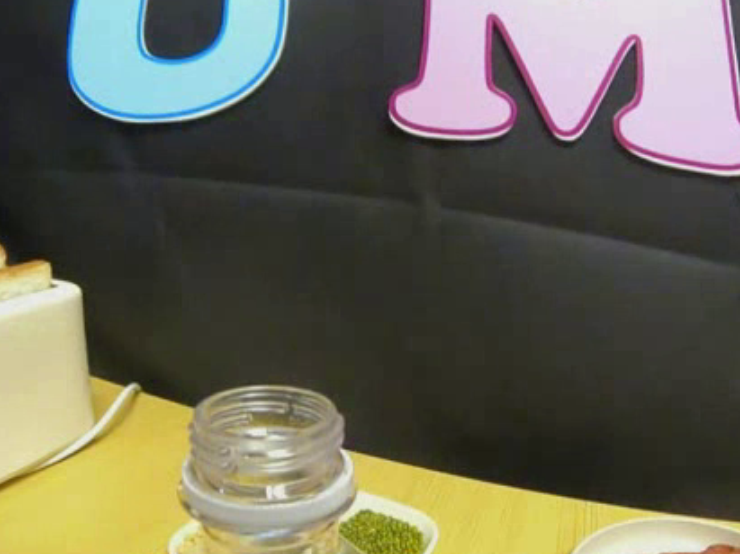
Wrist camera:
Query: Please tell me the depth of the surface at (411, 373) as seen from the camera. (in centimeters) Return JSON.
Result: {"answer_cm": 55}
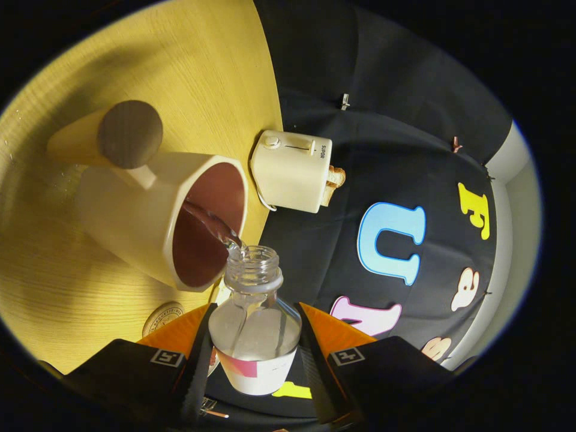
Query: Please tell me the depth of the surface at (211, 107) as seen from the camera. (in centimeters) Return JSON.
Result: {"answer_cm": 20}
